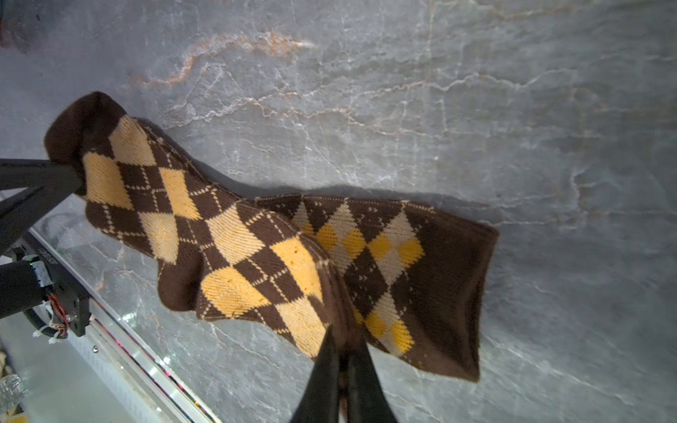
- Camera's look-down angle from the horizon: 63 degrees
